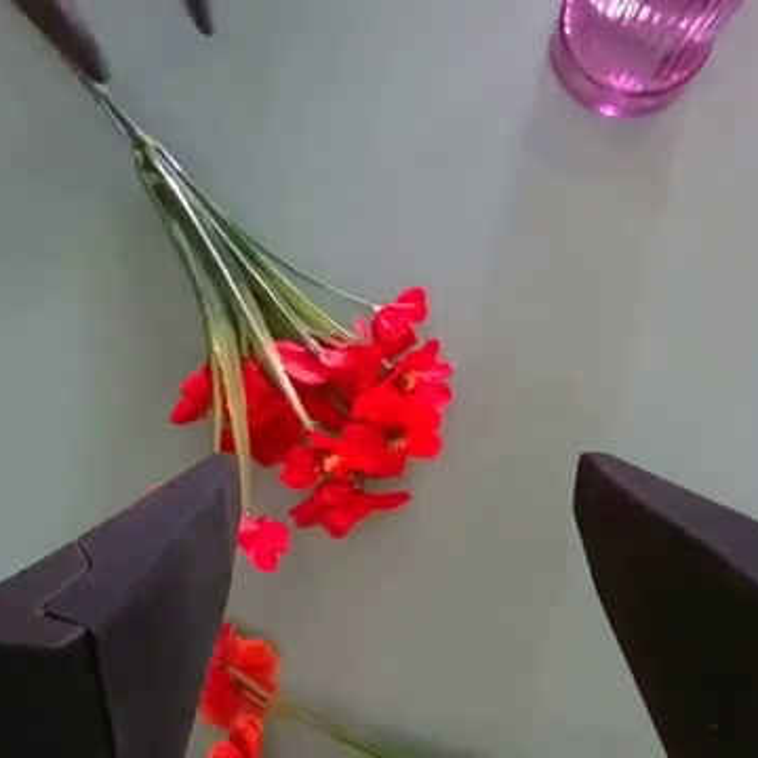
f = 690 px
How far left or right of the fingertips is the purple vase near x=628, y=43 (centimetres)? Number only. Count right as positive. 9.1
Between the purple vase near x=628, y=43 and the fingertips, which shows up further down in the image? the fingertips
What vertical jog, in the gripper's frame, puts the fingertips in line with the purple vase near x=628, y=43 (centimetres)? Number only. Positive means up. 8.2
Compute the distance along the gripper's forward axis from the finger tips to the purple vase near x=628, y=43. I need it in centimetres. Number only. 18.8
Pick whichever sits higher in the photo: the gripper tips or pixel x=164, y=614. the gripper tips
